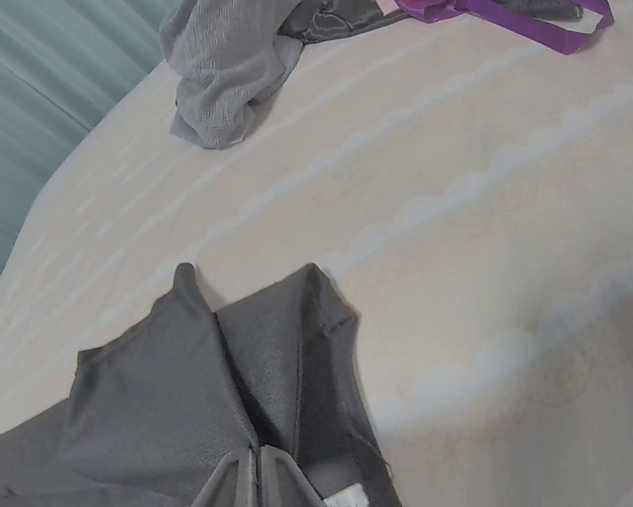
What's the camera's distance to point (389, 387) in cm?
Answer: 11.4 cm
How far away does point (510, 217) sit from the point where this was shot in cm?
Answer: 13.2 cm
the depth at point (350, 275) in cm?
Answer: 14.8 cm
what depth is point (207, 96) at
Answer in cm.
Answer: 23.5 cm
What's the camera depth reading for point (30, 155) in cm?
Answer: 118.4 cm
